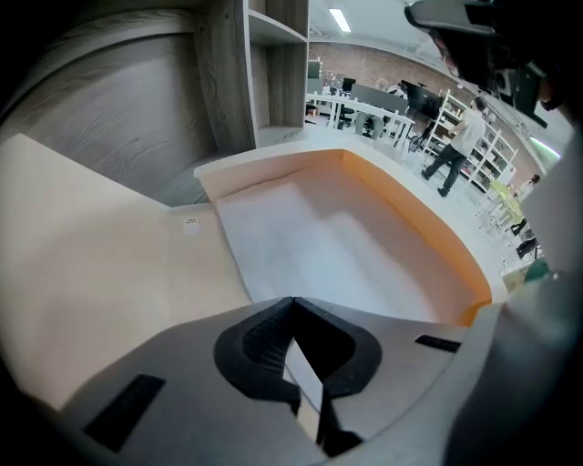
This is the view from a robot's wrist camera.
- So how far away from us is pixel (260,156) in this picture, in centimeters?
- roughly 13.7 centimeters
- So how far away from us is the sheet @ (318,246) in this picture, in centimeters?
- roughly 13.2 centimeters
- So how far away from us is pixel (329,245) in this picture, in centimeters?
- roughly 13.2 centimeters
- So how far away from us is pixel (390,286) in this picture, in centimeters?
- roughly 10.9 centimeters
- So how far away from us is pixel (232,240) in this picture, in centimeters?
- roughly 12.9 centimeters
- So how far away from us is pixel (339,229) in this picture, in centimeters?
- roughly 14.2 centimeters
